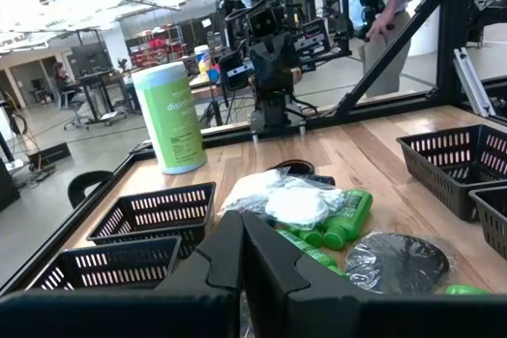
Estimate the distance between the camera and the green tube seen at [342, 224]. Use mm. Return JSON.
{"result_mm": 351}
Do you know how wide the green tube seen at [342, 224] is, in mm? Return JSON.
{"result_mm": 32}
